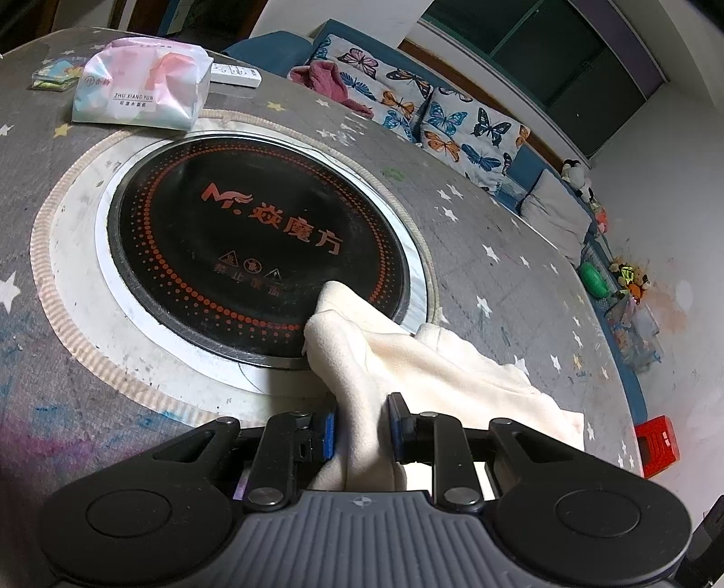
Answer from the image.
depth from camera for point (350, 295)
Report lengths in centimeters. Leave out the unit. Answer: 20.3
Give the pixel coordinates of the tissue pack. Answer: (140, 91)
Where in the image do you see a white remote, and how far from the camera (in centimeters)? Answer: (235, 75), 31.5 cm
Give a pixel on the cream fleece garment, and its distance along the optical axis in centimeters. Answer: (453, 362), 21.3 cm
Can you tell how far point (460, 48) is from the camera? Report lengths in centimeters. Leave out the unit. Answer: 170.6
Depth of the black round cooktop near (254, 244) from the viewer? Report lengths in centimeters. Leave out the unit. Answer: 21.4
